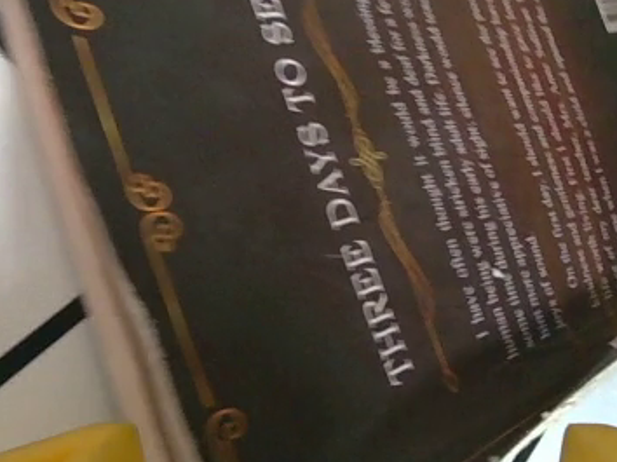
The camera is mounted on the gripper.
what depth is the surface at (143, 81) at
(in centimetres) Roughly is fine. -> 13 centimetres
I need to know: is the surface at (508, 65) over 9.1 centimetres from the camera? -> yep
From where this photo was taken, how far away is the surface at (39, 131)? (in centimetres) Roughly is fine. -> 12 centimetres
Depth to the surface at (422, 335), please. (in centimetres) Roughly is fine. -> 15 centimetres
